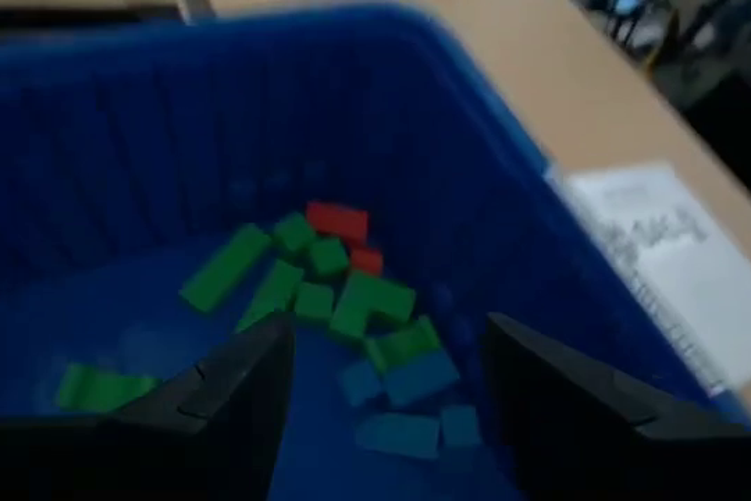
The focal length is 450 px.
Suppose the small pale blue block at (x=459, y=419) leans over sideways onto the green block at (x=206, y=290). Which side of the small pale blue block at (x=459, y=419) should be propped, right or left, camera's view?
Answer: left
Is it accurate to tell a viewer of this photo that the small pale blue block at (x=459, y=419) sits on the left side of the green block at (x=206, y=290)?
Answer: no
